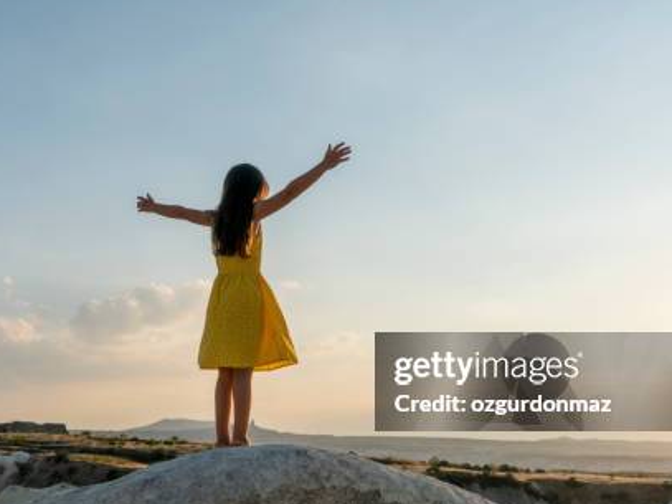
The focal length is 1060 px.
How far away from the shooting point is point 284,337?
8.96 meters

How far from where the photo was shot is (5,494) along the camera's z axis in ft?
142

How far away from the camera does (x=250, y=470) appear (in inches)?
250

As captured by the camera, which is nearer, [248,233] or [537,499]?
[248,233]

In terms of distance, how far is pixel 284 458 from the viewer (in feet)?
21.4

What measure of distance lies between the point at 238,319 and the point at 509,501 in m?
43.6

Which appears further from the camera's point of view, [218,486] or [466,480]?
[466,480]

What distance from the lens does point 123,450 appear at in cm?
5701

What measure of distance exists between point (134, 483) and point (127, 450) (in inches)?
2072

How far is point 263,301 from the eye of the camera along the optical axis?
8.84 m

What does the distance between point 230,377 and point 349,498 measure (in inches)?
100

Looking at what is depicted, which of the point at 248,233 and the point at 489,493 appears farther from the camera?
the point at 489,493

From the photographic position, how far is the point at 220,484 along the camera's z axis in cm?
621

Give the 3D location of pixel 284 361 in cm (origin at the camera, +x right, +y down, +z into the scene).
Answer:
(-43, 92, 885)

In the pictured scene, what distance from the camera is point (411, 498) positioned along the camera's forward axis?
21.6 feet

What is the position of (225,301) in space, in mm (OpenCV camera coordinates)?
(-927, 415, 8819)

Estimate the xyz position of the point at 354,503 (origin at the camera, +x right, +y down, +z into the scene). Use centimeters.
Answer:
(11, 152, 639)

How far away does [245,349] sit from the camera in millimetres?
8618

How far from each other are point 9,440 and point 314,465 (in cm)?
6978

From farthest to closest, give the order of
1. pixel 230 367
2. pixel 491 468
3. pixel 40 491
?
pixel 491 468
pixel 40 491
pixel 230 367

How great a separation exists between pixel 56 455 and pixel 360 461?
44551 millimetres

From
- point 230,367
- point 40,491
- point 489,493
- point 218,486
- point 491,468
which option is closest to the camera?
point 218,486

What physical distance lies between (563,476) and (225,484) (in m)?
53.2
